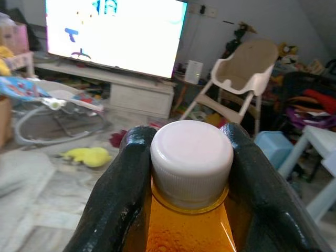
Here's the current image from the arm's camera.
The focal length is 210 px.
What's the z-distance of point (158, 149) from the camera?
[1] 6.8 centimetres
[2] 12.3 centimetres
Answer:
1
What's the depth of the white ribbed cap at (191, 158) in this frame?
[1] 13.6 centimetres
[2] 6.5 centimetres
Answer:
2
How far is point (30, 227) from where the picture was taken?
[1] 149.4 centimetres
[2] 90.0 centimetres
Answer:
2
